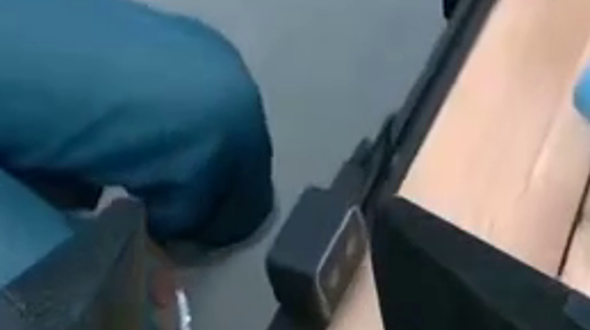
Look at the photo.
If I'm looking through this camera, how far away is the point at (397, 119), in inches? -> The camera is 17.2 in from the point at (397, 119).
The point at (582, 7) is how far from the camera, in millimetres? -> The depth is 467 mm.
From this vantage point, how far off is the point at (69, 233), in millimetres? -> I'd say 562 mm.
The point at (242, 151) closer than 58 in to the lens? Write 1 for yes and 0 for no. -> 1
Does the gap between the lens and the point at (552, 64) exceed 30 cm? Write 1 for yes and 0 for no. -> 1
